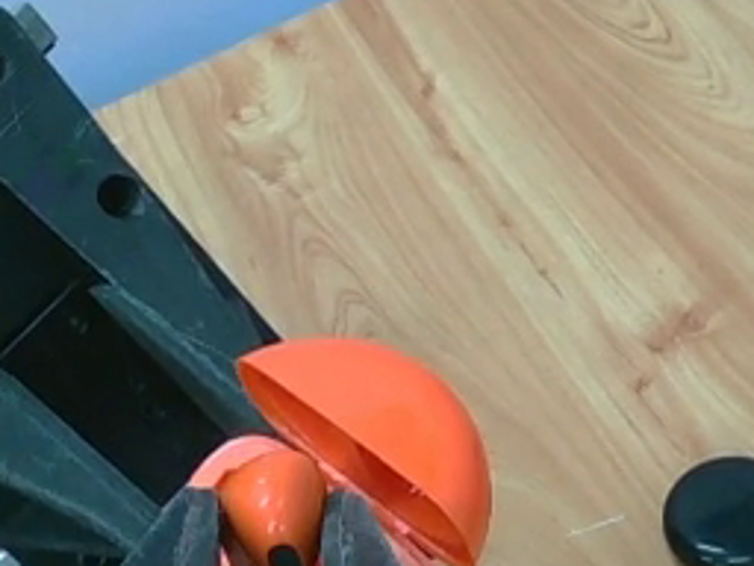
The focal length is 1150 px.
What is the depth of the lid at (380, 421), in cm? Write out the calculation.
Actual size ≈ 3.8 cm
Opposite edges: (281, 342), (490, 510)
Size in the image = √((490 − 281)² + (510 − 342)²) = 268 px
Distance from the camera = focal length × actual size ÷ size in the image = 1150 × 3.8 ÷ 268 = 16.3 cm
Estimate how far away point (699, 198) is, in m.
0.513
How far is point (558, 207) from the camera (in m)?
0.534
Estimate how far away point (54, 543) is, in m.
0.204
